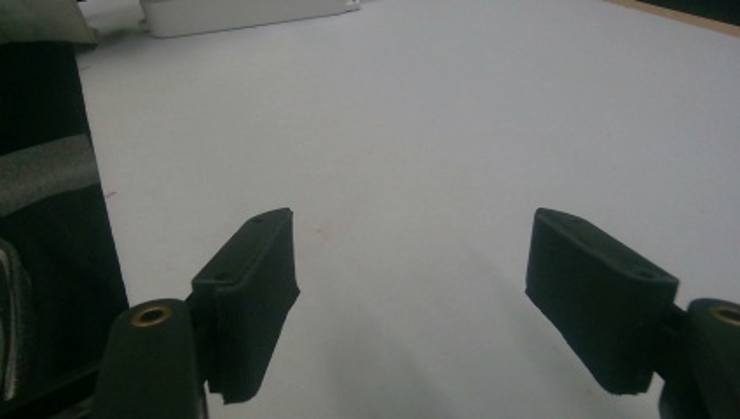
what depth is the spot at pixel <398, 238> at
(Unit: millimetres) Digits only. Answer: 182
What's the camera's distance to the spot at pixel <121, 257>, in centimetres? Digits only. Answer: 17.5
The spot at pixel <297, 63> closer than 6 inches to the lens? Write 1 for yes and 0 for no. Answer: 0
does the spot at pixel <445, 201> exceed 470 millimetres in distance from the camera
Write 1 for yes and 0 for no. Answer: 0
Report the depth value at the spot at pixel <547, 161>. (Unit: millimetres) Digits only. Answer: 223
